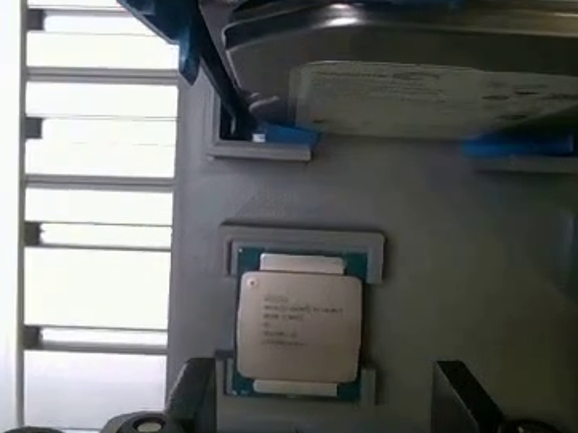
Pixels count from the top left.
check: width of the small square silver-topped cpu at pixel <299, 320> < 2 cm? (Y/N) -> N
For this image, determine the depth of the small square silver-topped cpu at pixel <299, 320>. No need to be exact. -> 22 cm
